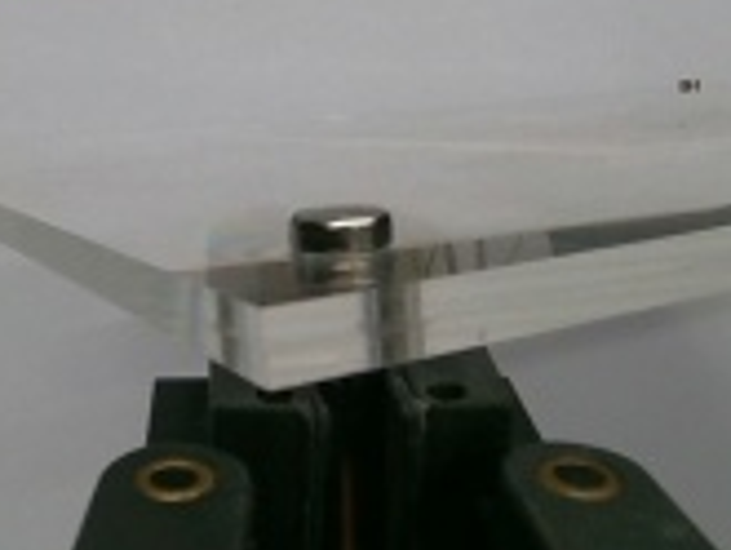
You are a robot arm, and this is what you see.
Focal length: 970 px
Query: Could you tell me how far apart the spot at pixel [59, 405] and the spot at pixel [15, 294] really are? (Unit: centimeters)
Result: It's about 4 cm.
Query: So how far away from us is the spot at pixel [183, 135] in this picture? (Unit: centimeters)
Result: Its depth is about 33 cm.
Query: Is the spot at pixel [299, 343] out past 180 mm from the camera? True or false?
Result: False
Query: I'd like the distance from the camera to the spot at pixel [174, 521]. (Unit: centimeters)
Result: Looks like 7 cm.
